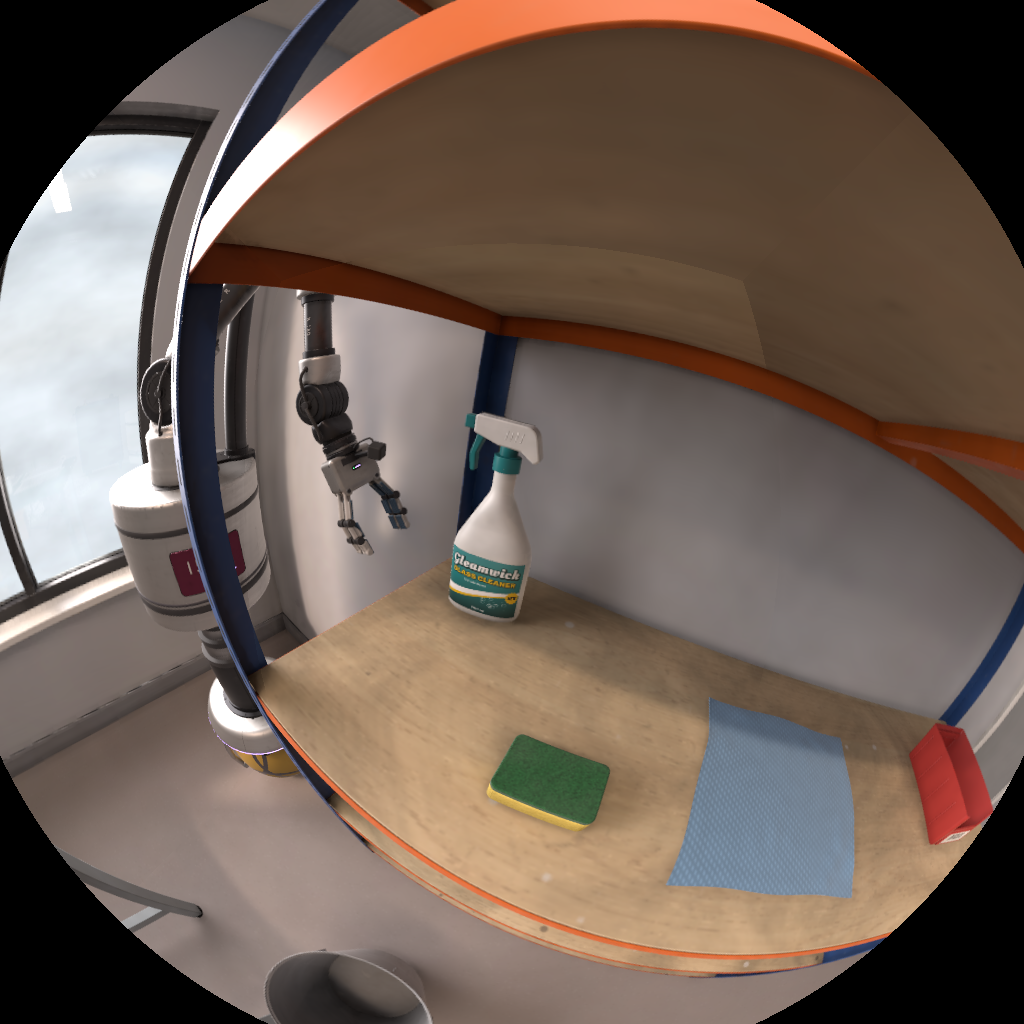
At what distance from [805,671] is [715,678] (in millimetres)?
199

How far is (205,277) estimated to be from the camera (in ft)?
0.438

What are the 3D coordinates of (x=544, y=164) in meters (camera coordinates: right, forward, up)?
(0.013, 0.085, 0.138)

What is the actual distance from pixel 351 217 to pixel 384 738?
420 mm

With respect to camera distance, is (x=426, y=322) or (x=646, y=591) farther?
(x=426, y=322)

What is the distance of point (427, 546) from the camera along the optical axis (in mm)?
699

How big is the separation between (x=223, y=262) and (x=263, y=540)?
604 millimetres

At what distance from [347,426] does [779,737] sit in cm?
80.3

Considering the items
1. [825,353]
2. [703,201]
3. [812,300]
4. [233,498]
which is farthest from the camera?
[233,498]

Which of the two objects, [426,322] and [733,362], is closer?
[733,362]

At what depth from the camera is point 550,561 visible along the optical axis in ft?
1.850

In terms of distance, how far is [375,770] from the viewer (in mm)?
229

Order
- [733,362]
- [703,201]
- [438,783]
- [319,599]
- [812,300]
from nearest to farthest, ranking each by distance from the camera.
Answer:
[703,201] → [812,300] → [438,783] → [733,362] → [319,599]

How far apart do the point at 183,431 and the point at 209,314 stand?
0.091m

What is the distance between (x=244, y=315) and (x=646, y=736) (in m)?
0.937

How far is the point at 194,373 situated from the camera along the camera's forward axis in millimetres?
162

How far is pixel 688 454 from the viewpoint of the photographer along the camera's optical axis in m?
0.414

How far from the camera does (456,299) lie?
15.00 inches

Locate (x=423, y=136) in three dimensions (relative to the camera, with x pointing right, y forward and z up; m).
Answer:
(-0.033, 0.068, 0.140)

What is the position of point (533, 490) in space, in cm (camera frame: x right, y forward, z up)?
(3.4, 54.4, 3.4)

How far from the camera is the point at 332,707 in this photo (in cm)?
27.8

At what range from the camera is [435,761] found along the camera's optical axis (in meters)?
0.254

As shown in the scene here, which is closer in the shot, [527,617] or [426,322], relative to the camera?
[527,617]
